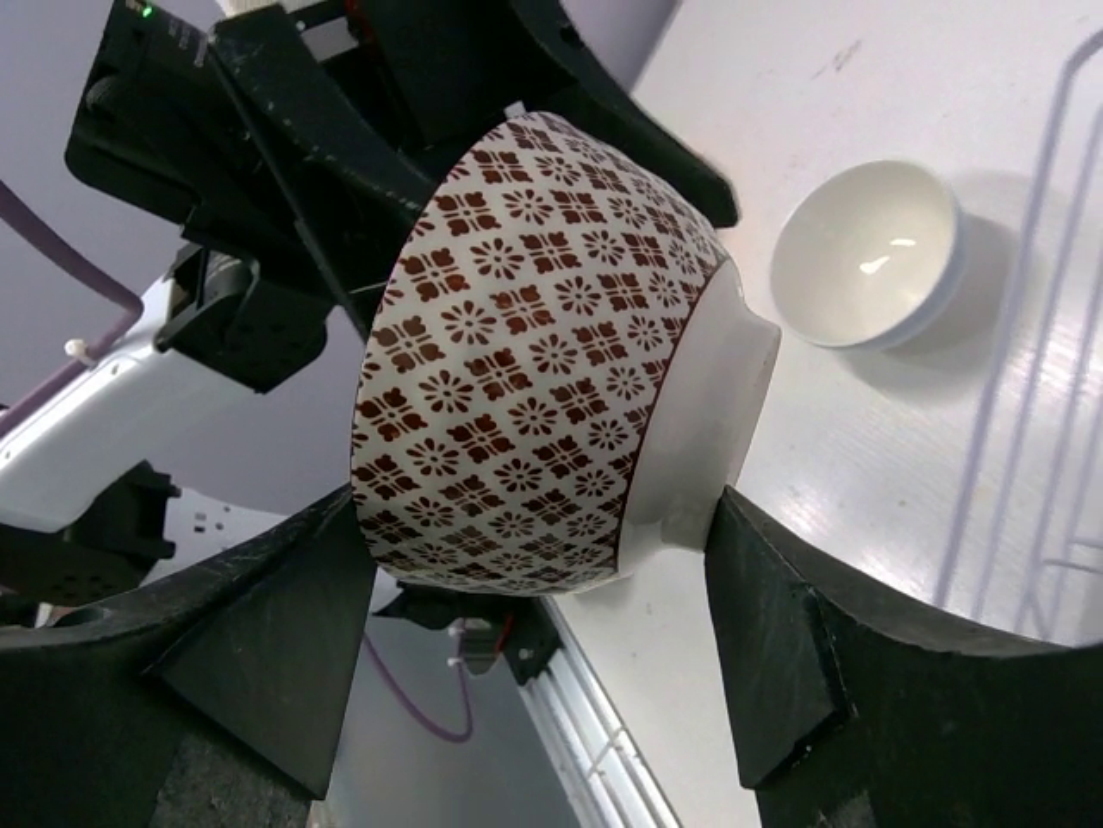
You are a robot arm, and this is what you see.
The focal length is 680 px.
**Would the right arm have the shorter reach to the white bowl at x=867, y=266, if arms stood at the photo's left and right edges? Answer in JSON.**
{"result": "yes"}

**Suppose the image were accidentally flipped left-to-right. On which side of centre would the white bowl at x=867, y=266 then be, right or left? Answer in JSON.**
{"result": "left"}

